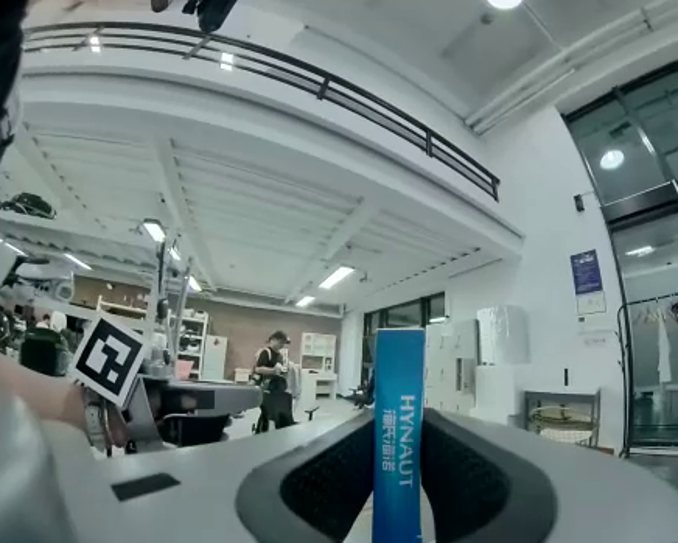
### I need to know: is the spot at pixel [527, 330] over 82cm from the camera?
Yep

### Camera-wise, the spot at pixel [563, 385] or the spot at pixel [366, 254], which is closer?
spot at pixel [563, 385]

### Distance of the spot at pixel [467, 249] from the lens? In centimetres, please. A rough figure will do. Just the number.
289

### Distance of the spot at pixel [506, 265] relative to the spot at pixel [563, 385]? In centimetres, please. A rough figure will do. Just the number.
159

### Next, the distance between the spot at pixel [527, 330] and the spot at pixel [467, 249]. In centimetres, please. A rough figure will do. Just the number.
137

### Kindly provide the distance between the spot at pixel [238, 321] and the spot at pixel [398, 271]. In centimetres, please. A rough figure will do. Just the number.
399

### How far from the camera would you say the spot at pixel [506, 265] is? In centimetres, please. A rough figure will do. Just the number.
245

